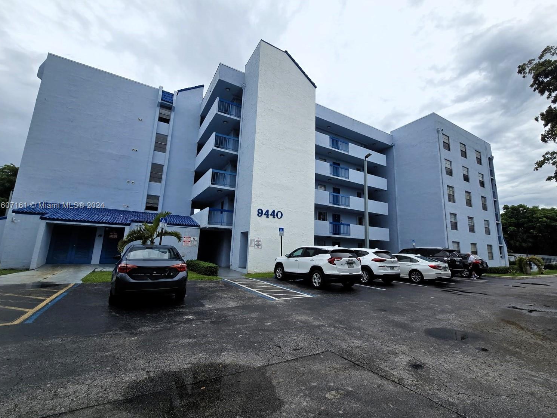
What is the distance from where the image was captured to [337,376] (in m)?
3.29

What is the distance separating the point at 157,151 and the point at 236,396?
23933 millimetres

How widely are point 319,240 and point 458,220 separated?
44.2 feet

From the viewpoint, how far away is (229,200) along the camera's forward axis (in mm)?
20356

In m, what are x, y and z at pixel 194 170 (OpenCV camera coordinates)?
(-7.93, -3.71, 24.13)

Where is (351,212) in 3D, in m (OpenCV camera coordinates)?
(7.44, 0.34, 25.24)

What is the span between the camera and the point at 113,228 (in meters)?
19.5

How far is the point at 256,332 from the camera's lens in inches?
196

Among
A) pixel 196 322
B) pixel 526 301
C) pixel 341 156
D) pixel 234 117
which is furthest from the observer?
pixel 341 156

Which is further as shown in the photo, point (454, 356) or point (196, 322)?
point (196, 322)

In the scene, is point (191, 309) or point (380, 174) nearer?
point (191, 309)

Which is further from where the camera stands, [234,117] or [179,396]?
[234,117]

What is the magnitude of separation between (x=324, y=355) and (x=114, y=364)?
9.89 feet

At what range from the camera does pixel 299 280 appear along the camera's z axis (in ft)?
41.1

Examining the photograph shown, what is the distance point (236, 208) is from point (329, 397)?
16119 millimetres

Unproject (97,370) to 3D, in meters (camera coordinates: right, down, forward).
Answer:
(-2.37, 2.12, 3.38)

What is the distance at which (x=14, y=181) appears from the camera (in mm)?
29364

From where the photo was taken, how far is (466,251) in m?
23.7

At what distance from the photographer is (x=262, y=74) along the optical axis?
58.9ft

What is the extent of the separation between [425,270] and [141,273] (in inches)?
527

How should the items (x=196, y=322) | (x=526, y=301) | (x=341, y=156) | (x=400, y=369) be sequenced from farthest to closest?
(x=341, y=156) > (x=526, y=301) > (x=196, y=322) > (x=400, y=369)

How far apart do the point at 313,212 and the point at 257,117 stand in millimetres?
7830

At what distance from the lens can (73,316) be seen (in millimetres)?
5745
